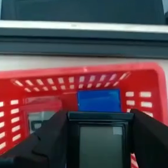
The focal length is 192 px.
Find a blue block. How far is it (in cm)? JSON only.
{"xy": [98, 99], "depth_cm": 14.7}
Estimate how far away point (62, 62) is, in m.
0.168
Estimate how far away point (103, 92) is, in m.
0.148
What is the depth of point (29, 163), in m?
0.050
